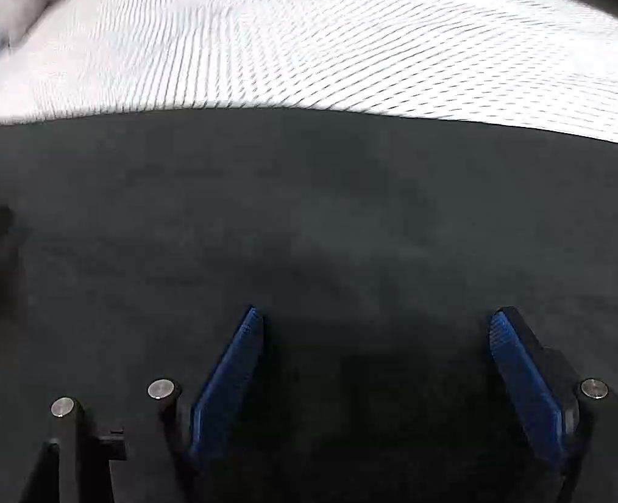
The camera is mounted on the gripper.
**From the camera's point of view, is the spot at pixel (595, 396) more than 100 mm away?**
nope

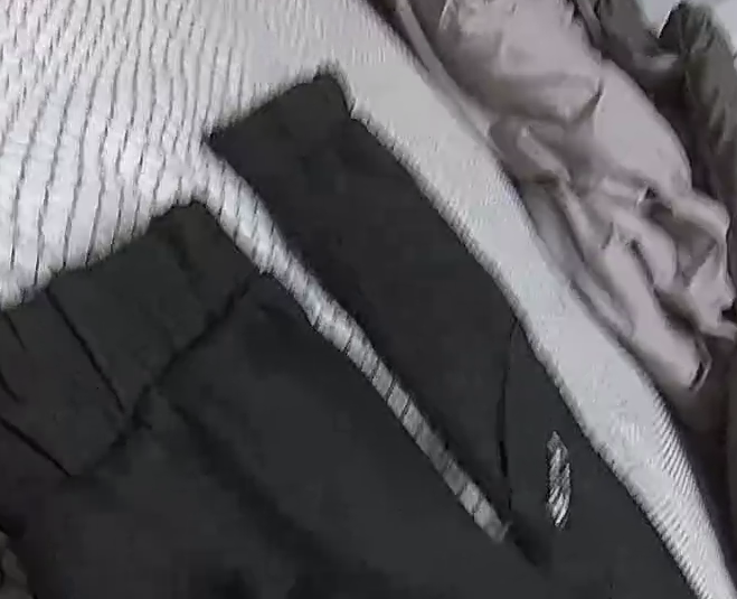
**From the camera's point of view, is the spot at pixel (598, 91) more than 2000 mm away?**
nope

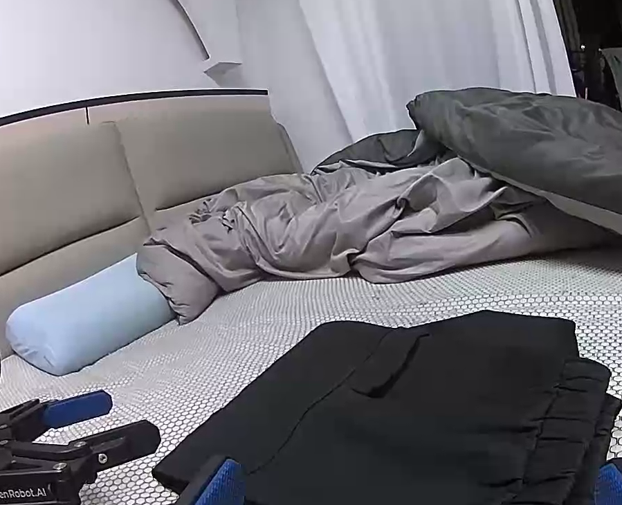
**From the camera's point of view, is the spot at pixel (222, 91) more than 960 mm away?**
yep

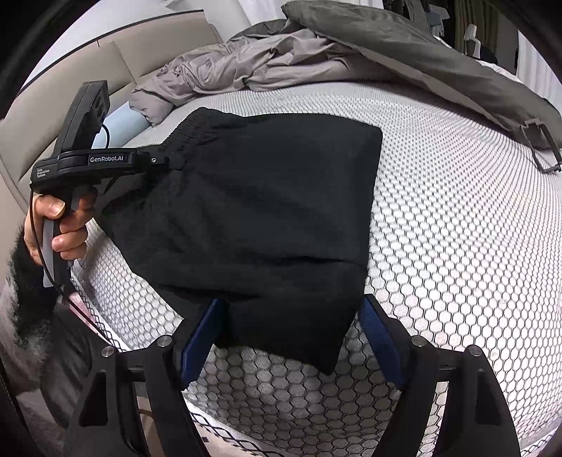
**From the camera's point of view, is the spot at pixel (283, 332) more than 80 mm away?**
yep

